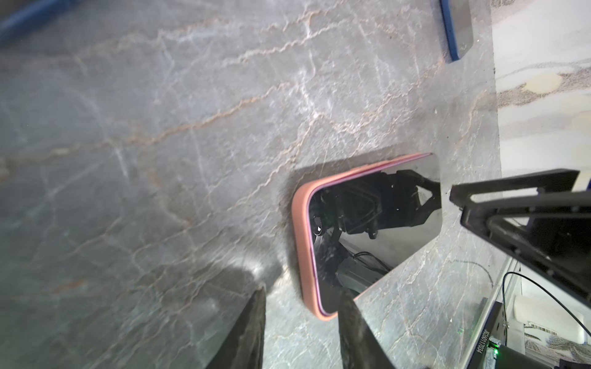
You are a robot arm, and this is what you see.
Within the frame, could more equal-width items be lined up side by side to the right of the blue-edged phone at x=456, y=40 than to its left?
Answer: no
To push the blue-edged phone at x=456, y=40 toward the gripper, which side of it should your hand go on, left or right, as seen from the camera?
Answer: right
